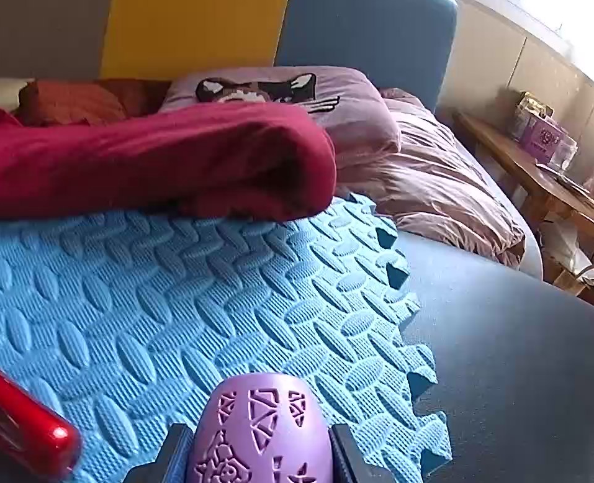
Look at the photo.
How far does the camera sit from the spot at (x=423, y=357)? Depth: 8.0 in.
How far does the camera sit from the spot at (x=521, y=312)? Depth: 11.5 in.
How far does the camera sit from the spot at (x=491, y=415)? Depth: 7.3 in.
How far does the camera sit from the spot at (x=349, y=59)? Depth: 29.6 in.
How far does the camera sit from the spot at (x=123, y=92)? Depth: 25.4 in.
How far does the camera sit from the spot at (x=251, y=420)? Depth: 3.7 in.
